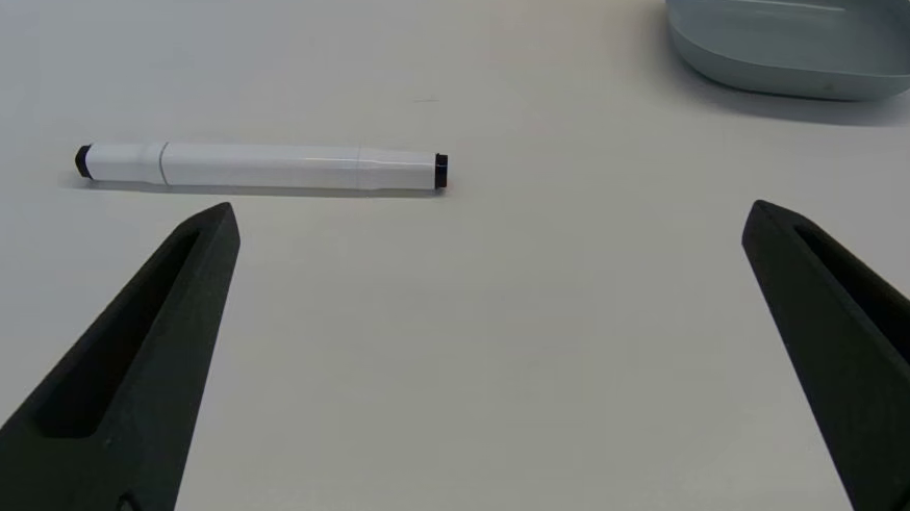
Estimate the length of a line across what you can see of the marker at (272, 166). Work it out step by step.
Physical size ≈ 15.6 cm
Endpoints: (75, 162), (447, 170)
Size in the image = sqrt((447 - 75)^2 + (170 - 162)^2) = 372 px
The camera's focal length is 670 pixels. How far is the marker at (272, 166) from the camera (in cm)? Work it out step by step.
Distance = focal length * physical size / size in the image = 670 * 15.6 / 372 = 28.1 cm
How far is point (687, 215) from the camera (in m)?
0.274
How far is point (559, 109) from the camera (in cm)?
33.2
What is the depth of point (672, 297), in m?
0.242
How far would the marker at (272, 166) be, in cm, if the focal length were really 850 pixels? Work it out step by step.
Distance = focal length * physical size / size in the image = 850 * 15.6 / 372 = 35.6 cm
